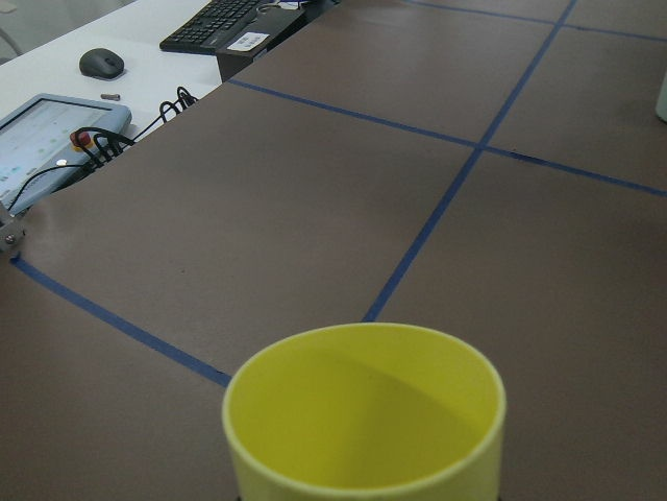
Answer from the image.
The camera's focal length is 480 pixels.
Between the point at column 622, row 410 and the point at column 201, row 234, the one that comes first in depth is the point at column 622, row 410.
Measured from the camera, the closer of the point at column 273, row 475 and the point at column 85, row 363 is the point at column 273, row 475.
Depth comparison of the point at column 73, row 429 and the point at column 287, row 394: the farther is the point at column 73, row 429.
